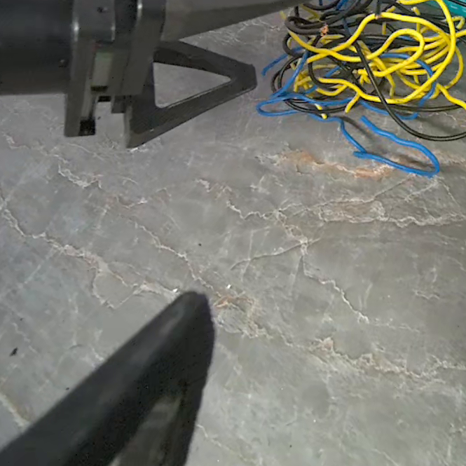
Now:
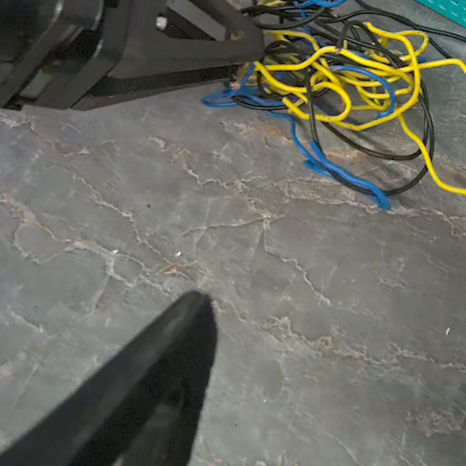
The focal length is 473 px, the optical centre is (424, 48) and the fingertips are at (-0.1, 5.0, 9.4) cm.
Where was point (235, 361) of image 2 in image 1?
[285, 384]
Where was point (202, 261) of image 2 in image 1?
[250, 291]
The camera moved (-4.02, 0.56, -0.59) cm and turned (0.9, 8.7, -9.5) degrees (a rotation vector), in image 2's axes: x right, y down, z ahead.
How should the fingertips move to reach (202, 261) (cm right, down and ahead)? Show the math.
Same point in image 1: (250, 291)
Lens distortion: small
With the camera's turn undone = (250, 291) rotated by (-0.9, -8.7, 9.5) degrees = (118, 279)
Shift in x = 118 - 202 = -84 px
Pixels from centre = 118 - 424 = -306 px
Depth = (focal length * move right - pixels from centre * move ahead) / shift = (473 * (-4.02) - (-306) * (-0.59)) / (-84) = (-1901.46 - 180.54) / (-84) = -2082 / (-84) = 24.8 cm
Right of the camera: about -11.7 cm
Down from the camera: about 10.5 cm
Offset = (right, down, depth) - fingertips = (-11.7, 10.5, 24.8) - (-0.1, 5.0, 9.4) = (-11.6, 5.5, 15.4) cm
If I closed now, would that point be between the fingertips? no
